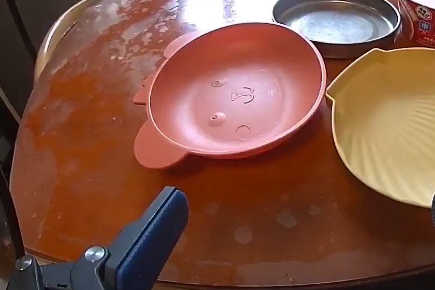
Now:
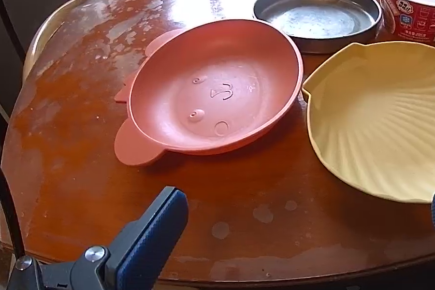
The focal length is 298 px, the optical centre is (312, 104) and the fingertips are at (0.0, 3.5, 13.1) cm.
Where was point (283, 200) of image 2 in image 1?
[306, 205]
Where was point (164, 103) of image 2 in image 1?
[183, 105]
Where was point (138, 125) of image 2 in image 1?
[159, 127]
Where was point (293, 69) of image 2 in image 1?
[316, 74]
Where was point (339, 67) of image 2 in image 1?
[361, 73]
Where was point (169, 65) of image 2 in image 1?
[189, 67]
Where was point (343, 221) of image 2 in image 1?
[365, 226]
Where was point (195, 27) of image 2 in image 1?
[214, 29]
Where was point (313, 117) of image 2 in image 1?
[338, 122]
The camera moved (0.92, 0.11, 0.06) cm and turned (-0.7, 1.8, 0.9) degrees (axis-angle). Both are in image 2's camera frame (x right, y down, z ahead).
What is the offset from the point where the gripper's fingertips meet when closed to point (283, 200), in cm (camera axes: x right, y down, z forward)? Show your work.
Match in image 1: (306, 205)
Lens distortion: too large to triangulate
Depth: about 16.7 cm
Right of the camera: about -1.7 cm
Down from the camera: about 5.6 cm
From the fingertips = (right, down, depth) - fingertips = (-1.7, 5.6, 16.7) - (0.0, 3.5, 13.1) = (-1.7, 2.1, 3.6) cm
Between the fingers? no
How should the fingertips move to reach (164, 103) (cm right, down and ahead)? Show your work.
Match in image 1: (183, 105)
Lens distortion: too large to triangulate
Depth: about 21.3 cm
Right of the camera: about -11.7 cm
Down from the camera: about -0.1 cm
From the fingertips = (right, down, depth) - fingertips = (-11.7, -0.1, 21.3) - (0.0, 3.5, 13.1) = (-11.7, -3.6, 8.2) cm
Between the fingers? no
